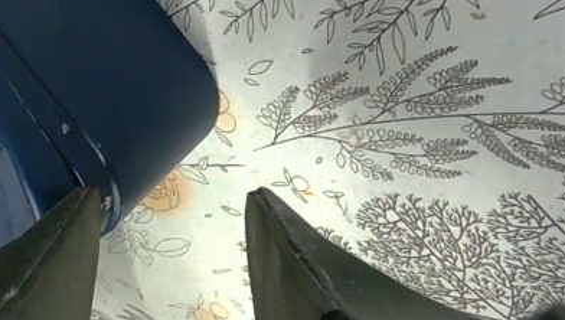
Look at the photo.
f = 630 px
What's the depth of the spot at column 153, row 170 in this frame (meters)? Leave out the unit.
0.168

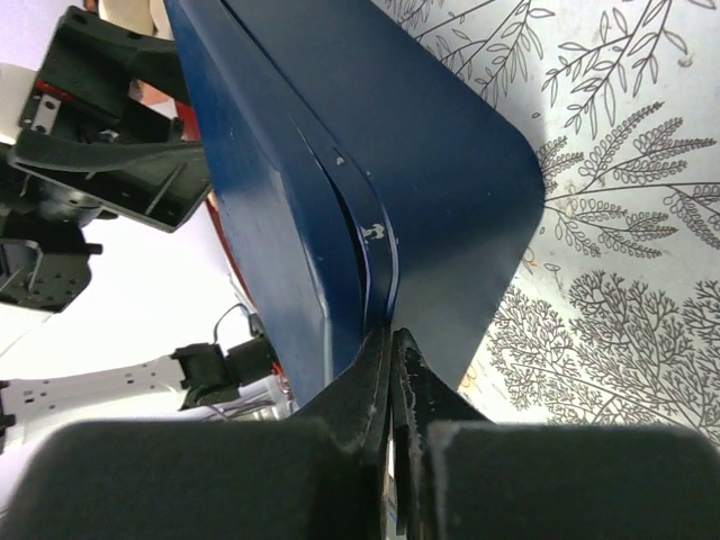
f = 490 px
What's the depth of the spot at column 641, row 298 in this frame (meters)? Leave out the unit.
0.122

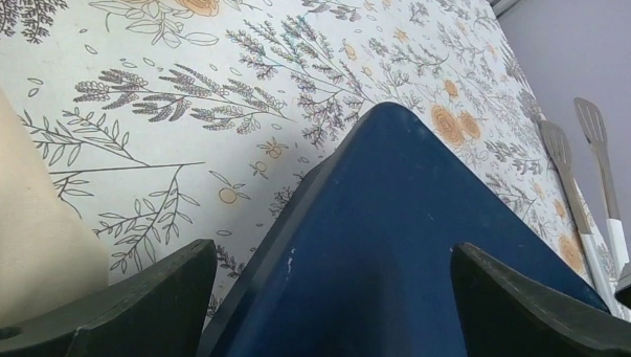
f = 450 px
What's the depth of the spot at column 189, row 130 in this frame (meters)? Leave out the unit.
0.212

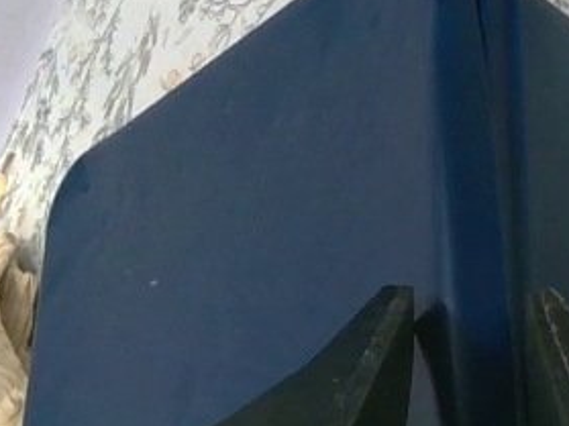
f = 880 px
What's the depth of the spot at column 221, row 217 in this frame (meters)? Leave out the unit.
0.216

